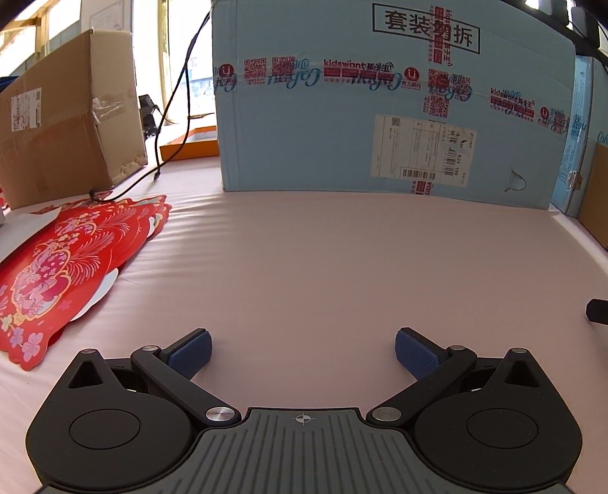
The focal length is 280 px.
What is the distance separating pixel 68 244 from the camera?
236 millimetres

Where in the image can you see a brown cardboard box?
[65, 114]

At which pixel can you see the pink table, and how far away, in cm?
[342, 258], 22.1 cm

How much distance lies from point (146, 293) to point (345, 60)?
0.288 m

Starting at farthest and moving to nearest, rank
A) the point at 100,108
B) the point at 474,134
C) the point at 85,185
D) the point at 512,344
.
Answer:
the point at 85,185, the point at 100,108, the point at 474,134, the point at 512,344

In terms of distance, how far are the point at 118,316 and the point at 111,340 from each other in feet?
0.072

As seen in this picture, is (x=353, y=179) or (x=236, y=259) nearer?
(x=236, y=259)

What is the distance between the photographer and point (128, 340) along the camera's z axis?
151 millimetres

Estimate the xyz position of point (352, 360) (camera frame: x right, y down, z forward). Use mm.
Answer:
(26, 53, 146)

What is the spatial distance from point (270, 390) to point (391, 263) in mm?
135

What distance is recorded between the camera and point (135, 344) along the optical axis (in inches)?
5.86

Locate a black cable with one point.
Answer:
(171, 114)

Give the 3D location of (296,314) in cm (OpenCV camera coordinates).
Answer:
(-0.5, 3.2, 17.4)

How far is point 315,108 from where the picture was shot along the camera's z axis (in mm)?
273

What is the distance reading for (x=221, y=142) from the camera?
0.967 ft

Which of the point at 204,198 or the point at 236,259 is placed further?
the point at 204,198

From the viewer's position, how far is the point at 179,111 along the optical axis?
2055 mm

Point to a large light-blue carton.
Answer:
(380, 99)

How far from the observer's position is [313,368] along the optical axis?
0.142 meters

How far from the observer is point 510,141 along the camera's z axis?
0.268 meters

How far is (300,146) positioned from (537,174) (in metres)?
0.333
